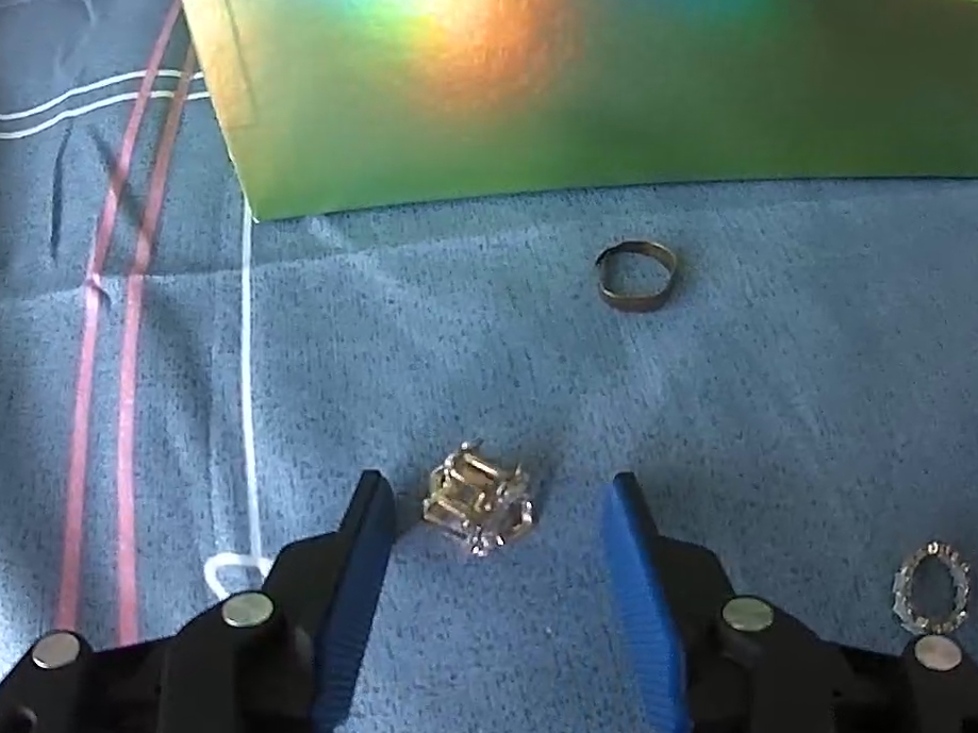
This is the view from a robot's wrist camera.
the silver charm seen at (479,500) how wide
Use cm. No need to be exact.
2 centimeters
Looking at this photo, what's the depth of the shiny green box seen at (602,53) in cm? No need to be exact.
13 centimeters
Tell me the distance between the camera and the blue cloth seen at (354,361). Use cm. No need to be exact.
15 centimeters
